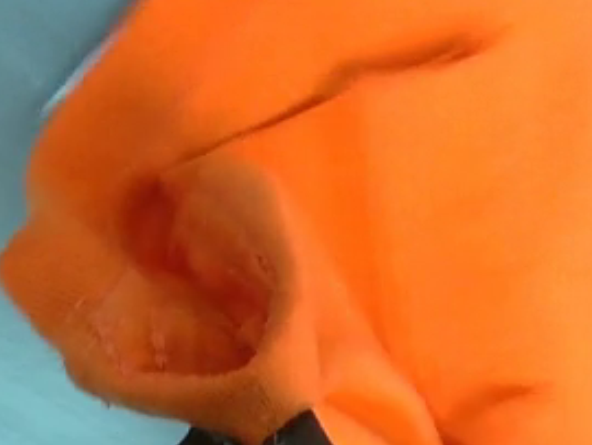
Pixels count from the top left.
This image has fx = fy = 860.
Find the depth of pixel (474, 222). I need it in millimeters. Roughly 256 millimeters
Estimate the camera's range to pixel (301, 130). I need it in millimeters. Roughly 223 millimeters
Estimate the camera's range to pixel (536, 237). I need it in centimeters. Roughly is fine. Roughly 27 centimeters
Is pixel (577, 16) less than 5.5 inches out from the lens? No
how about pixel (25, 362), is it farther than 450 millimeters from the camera No
